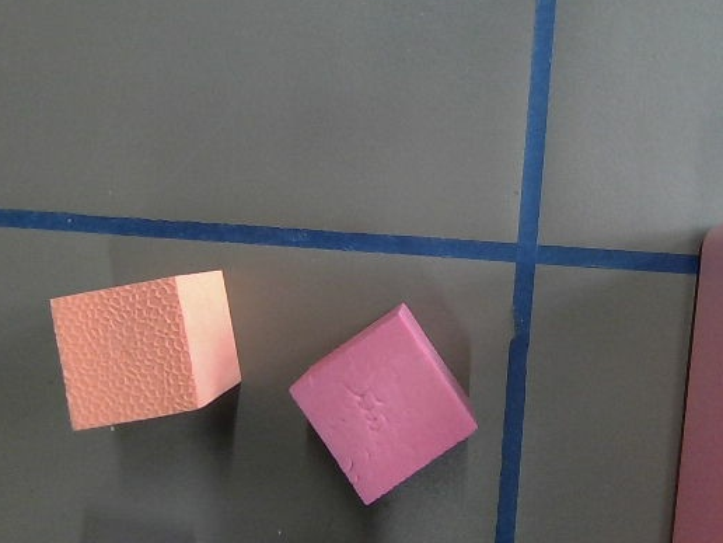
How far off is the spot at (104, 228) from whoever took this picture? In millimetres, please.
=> Its depth is about 357 mm.
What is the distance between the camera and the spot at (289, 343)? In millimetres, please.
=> Close to 349 mm.
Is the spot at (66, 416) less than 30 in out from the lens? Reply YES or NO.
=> YES
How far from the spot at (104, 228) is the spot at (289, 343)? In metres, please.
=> I'd say 0.118 m.
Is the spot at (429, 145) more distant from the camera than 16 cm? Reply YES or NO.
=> YES
